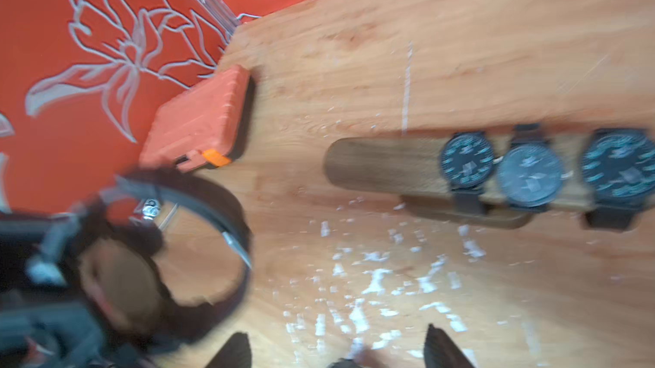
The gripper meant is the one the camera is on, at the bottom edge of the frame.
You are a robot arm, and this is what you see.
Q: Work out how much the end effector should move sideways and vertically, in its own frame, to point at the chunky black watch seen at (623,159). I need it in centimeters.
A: Shift 16.8 centimeters to the right and 2.1 centimeters up.
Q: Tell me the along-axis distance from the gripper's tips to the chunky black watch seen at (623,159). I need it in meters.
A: 0.099 meters along the approach axis.
